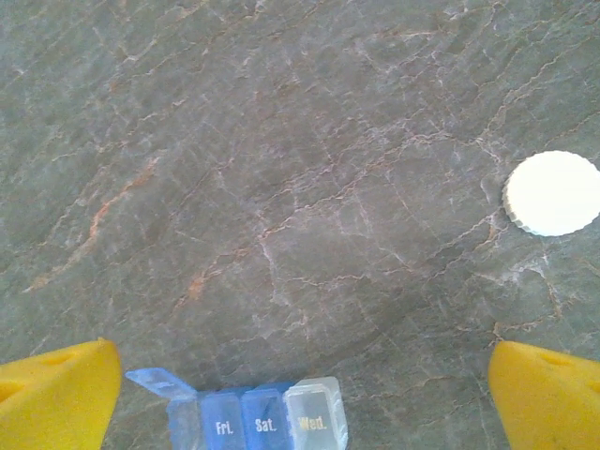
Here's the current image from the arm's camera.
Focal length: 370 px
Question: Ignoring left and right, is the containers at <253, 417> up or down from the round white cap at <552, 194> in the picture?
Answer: down

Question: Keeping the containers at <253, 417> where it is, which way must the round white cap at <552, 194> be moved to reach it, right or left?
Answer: left

